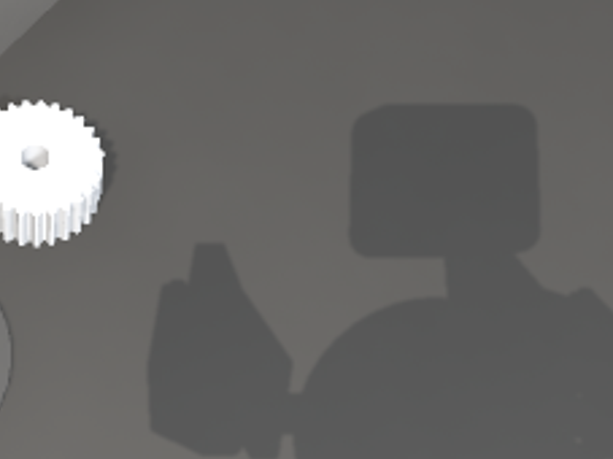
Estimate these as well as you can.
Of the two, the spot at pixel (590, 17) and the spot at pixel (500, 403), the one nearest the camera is the spot at pixel (500, 403).
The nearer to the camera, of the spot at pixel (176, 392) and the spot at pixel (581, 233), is the spot at pixel (176, 392).
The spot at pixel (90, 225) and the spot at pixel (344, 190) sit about 4.2 inches from each other.
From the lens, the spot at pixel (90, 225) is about 18.2 inches away.
